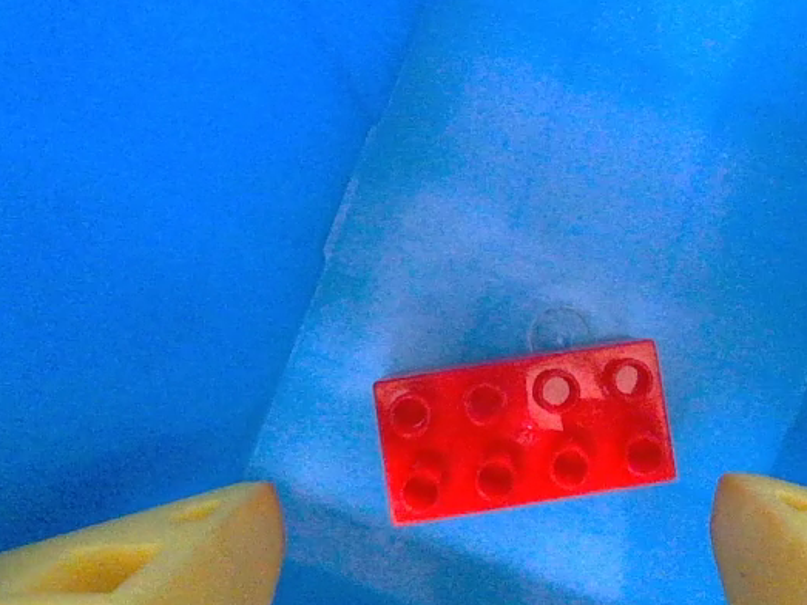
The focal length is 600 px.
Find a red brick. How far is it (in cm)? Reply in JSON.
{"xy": [523, 429], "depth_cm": 13.3}
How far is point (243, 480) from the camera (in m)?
0.15
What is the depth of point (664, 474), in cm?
13.3
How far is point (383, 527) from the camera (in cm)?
15.1
